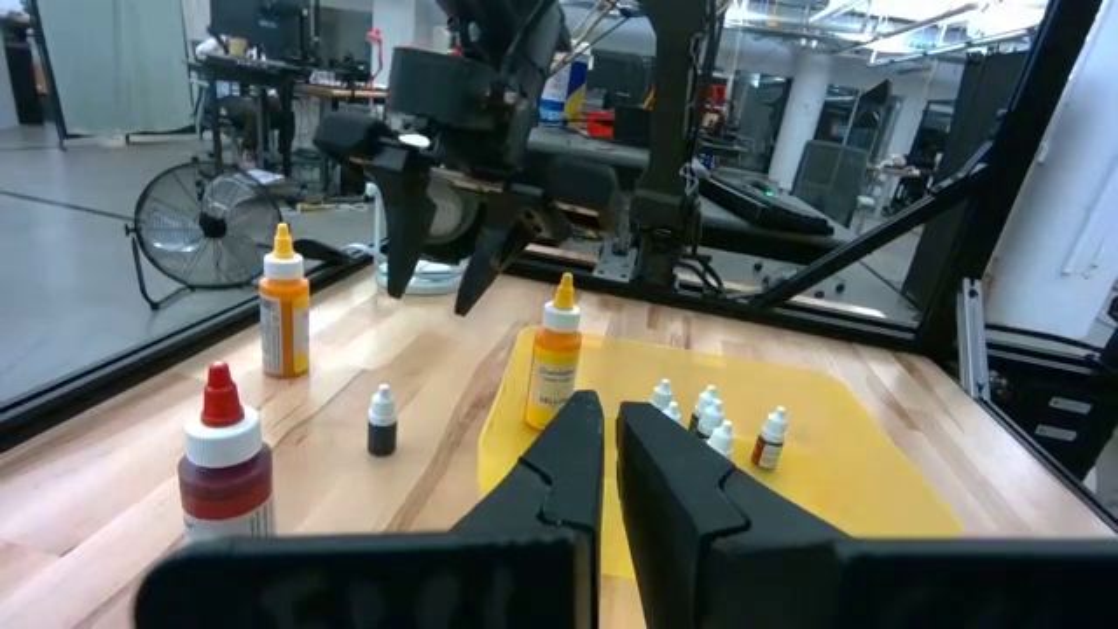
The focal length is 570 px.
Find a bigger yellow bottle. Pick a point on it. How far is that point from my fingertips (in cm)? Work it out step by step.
Where the fingertips would meet: pixel (616, 419), depth ≈ 11.0 cm
Bigger yellow bottle: pixel (556, 346), depth ≈ 41.2 cm
Ahead = object depth - fingertip depth = 41.2 - 11.0 = 30.2 cm
Right of the fingertips ≈ -1.6 cm
Down from the fingertips ≈ 0.0 cm
Straight-line distance = √(ahead² + right² + down²) = √(30.2² + (-1.6)² + 0.0²) = 30.2 cm
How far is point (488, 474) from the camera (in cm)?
38.2
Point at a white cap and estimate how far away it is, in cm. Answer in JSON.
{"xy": [381, 407], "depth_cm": 38.4}
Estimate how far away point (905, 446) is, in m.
0.510
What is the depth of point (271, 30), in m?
3.374
